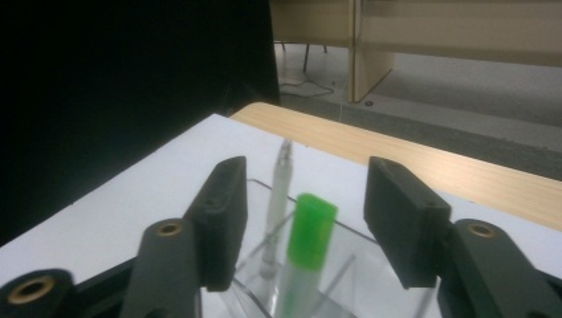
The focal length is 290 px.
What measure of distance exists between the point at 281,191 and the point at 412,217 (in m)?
0.11

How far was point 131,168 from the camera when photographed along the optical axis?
1.341 ft

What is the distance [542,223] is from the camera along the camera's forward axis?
281mm

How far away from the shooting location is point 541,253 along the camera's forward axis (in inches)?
9.27

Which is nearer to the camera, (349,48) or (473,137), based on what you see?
(473,137)

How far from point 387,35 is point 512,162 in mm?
832

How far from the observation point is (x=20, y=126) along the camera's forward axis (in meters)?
0.73

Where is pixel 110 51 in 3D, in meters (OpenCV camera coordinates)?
(-0.508, -0.324, 0.856)

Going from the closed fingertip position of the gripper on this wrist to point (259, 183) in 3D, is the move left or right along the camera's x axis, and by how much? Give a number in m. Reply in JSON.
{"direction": "left", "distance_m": 0.035}

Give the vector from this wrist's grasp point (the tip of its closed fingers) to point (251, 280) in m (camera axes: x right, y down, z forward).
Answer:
(-0.025, 0.059, 0.043)

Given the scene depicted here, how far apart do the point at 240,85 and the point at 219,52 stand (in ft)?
0.58

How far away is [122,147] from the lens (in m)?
0.94

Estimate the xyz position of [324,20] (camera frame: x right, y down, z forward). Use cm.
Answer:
(24.3, -77.5, 160.6)

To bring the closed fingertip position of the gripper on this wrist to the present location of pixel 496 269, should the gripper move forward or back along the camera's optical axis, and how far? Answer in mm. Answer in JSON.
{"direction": "back", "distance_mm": 59}

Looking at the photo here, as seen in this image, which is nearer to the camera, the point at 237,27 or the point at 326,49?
the point at 237,27

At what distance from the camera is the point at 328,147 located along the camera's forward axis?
42.2cm

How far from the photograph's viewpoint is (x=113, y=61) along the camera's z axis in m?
0.87

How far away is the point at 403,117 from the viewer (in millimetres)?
1596

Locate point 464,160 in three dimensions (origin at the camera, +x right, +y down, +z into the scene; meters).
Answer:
(0.233, 0.002, 0.363)

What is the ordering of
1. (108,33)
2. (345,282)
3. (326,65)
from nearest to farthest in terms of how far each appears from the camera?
(345,282) → (108,33) → (326,65)

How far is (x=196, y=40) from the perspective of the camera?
1085 millimetres

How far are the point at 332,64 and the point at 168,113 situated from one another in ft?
5.25

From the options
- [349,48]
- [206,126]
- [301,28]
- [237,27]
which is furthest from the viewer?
[301,28]

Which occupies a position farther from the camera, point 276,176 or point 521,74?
point 521,74

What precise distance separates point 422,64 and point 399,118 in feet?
2.55

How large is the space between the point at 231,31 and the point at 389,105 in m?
1.02

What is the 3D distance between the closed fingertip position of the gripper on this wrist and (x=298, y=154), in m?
0.27
